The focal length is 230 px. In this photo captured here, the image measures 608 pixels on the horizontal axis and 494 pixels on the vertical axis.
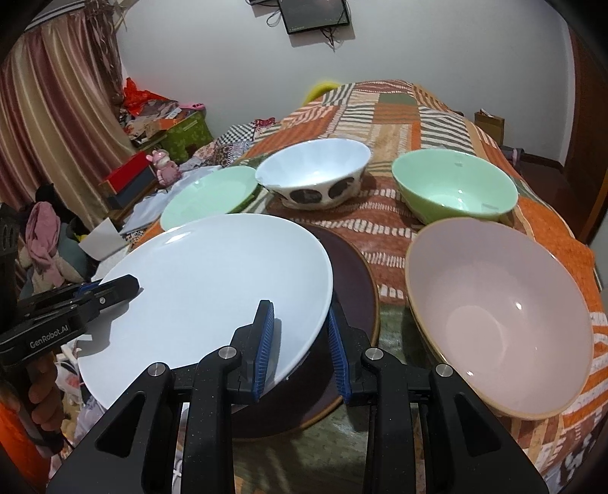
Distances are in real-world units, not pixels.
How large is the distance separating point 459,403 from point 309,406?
85 millimetres

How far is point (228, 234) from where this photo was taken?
0.184 metres

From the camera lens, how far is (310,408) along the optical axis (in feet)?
0.358

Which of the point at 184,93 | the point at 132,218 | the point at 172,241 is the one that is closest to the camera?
the point at 172,241

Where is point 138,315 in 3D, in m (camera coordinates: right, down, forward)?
(-0.123, 0.048, 0.147)

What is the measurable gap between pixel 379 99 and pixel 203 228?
24.20 inches

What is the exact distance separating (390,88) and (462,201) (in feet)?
1.906

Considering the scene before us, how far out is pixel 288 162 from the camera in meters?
0.322

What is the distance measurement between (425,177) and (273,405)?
0.927 feet

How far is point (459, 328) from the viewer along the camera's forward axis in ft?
0.431

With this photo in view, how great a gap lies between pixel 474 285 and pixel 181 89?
218.5 centimetres

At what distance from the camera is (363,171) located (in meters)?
0.236

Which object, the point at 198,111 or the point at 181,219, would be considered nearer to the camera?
the point at 181,219

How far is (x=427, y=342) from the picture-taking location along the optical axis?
88 millimetres

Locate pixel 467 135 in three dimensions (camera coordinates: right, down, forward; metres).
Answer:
(0.384, -0.264, 0.376)

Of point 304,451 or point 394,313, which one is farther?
point 394,313

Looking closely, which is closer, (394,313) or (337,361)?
(337,361)

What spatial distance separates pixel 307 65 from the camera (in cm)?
119.6

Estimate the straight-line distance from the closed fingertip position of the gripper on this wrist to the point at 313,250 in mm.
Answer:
44

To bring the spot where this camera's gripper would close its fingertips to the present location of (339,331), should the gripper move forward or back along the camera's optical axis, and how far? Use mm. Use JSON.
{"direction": "back", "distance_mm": 35}

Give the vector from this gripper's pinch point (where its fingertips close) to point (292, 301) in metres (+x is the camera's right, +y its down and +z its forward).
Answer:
(-0.004, -0.008, 0.007)

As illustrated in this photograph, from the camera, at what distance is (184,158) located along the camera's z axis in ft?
4.676

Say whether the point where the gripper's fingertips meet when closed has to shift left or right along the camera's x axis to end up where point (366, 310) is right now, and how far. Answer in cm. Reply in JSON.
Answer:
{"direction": "right", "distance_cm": 4.3}

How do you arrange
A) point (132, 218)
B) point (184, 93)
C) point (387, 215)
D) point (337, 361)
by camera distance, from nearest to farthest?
point (337, 361) < point (387, 215) < point (132, 218) < point (184, 93)

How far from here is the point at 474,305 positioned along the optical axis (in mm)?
140

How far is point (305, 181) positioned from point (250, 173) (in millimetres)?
113

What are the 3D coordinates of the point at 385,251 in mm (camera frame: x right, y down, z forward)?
(76, -1, 194)
